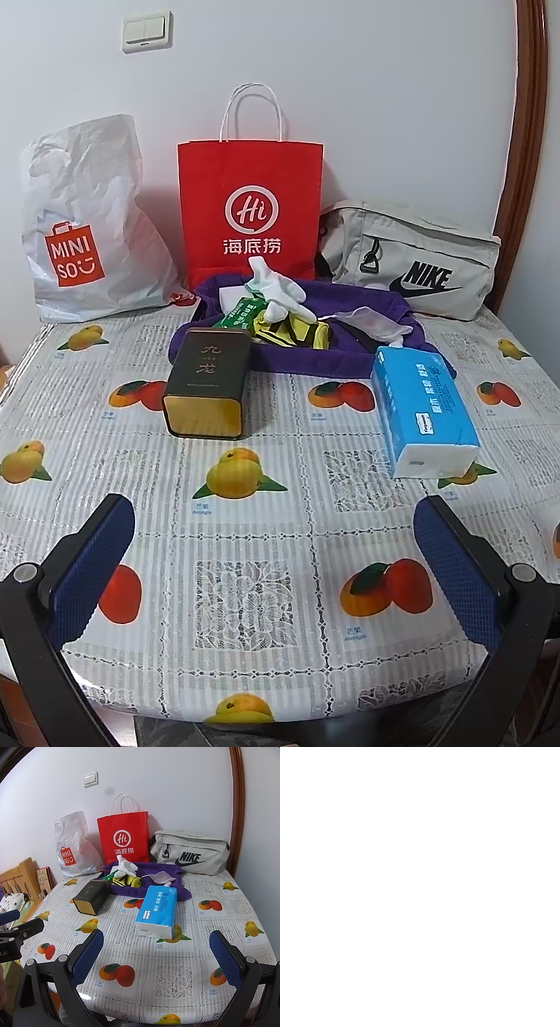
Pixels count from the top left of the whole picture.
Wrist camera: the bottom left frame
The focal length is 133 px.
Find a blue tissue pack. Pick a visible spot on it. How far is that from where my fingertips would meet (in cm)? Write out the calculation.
Where the fingertips would meet: pixel (157, 930), depth: about 12.9 cm
Blue tissue pack: pixel (158, 911), depth: about 32.3 cm
Ahead = object depth - fingertip depth = 32.3 - 12.9 = 19.4 cm
Right of the fingertips: about 0.2 cm
Down from the fingertips: about 0.8 cm
Distance = sqrt(ahead^2 + right^2 + down^2) = sqrt(19.4^2 + 0.2^2 + 0.8^2) = 19.4 cm
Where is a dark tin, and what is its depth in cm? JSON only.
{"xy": [92, 897], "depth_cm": 37.8}
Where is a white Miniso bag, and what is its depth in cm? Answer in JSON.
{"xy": [74, 848], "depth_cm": 49.8}
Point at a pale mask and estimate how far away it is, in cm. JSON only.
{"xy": [161, 877], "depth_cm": 53.8}
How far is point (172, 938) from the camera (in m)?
0.33
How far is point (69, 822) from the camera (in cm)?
42.8
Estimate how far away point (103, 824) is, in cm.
52.5
